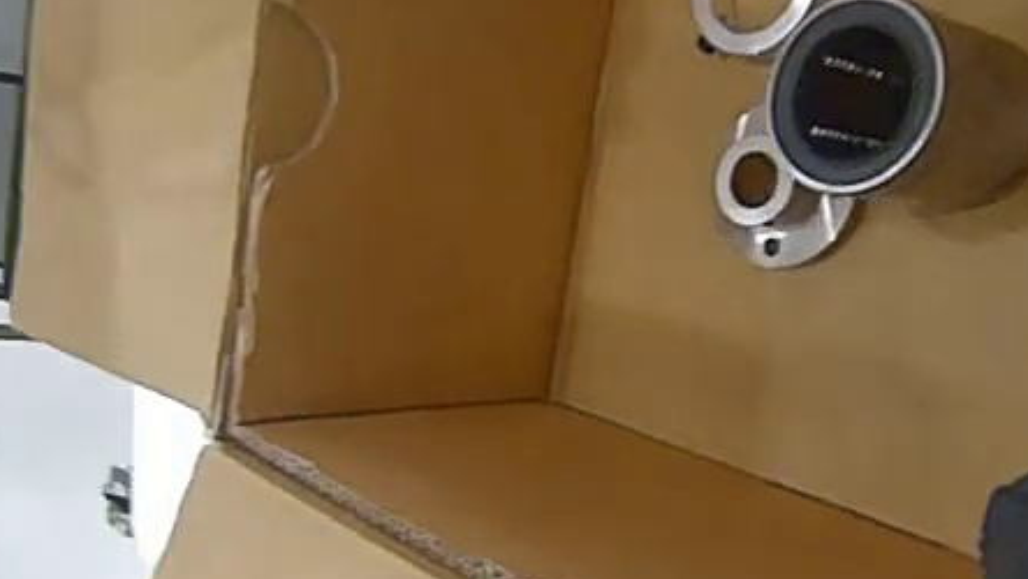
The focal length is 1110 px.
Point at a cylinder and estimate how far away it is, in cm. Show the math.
Location: (906, 103)
Edges: (876, 190), (948, 17)
Size in pixels = sqrt((948 - 876)**2 + (190 - 17)**2) = 187 px
Actual size ~ 4.4 cm
Distance from the camera = focal length * actual size / size in pixels = 1110 * 4.4 / 187 = 26.1 cm
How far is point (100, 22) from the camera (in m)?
0.377
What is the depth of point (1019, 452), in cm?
32.3
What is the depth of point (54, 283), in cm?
41.4
